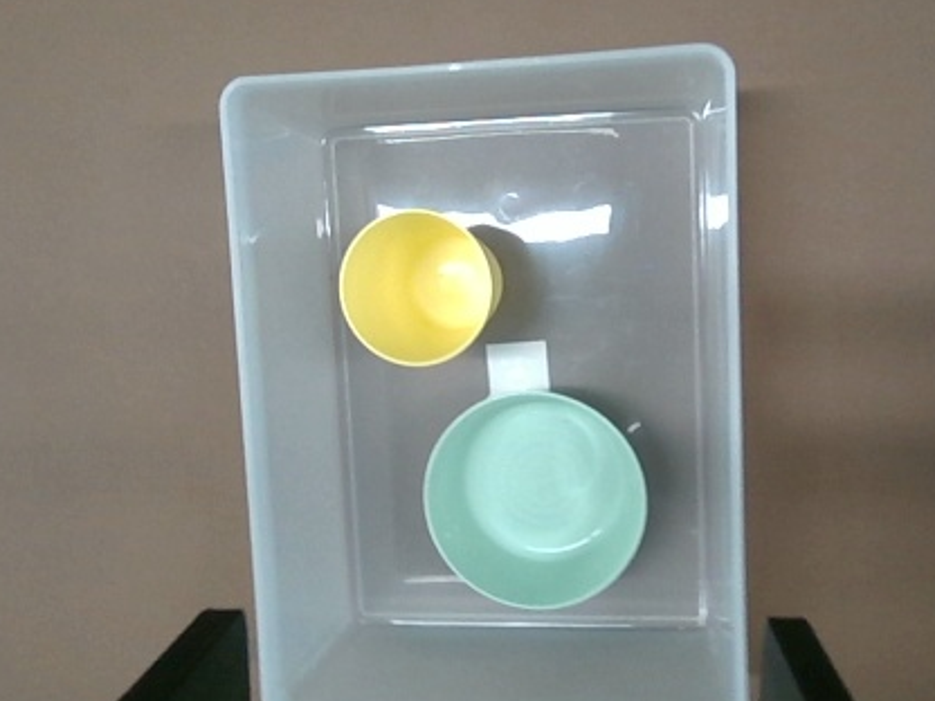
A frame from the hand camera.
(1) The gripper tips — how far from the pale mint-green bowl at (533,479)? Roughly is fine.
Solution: 35 cm
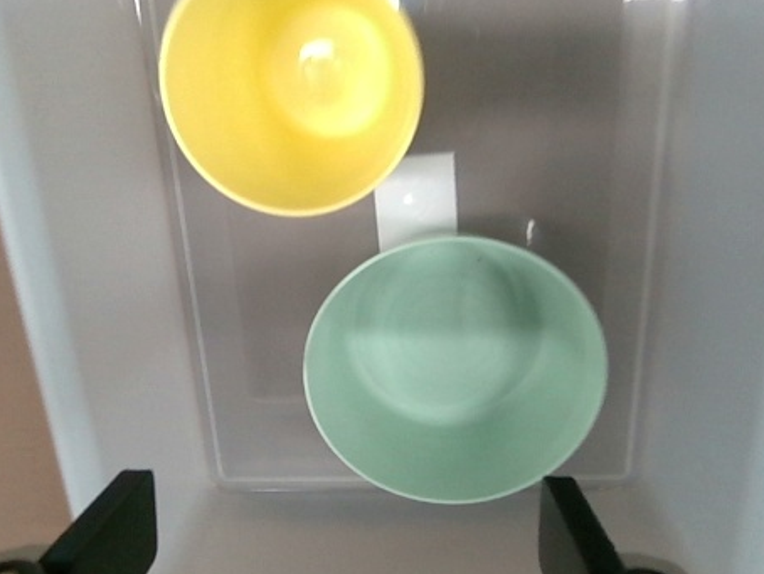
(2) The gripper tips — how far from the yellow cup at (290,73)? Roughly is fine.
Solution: 18 cm
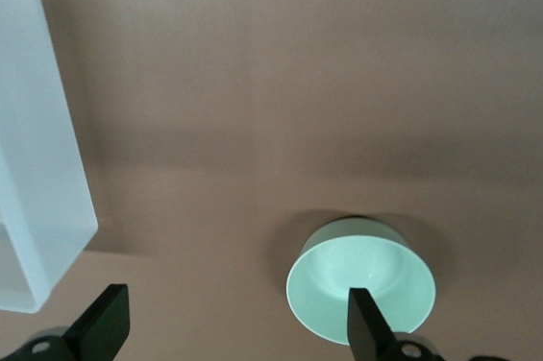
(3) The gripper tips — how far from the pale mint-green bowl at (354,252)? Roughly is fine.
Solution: 20 cm
